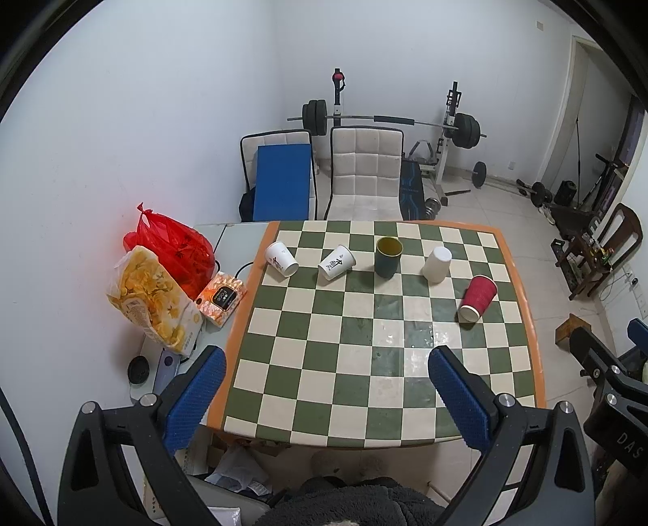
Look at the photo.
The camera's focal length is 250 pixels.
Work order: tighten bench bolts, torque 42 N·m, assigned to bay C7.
please estimate depth for the barbell rack at pixel (x=389, y=120)
(in centimetres) Use a full sentence.
The camera is 175.1 cm from the barbell rack at pixel (x=389, y=120).
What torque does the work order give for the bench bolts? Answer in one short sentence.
The work order gives a torque of 42 N·m.
The surface at (x=131, y=148) — depth (centimetres)? Tell me briefly.
Around 49.5 cm.
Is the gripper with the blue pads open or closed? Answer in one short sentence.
The gripper is open.
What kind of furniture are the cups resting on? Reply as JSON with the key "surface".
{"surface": "table"}
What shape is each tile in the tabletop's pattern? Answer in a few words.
Square
If I'm looking through this camera, how far away is the orange box at pixel (x=221, y=297) (centimetres)? Tell me briefly.
That's 63.7 cm.
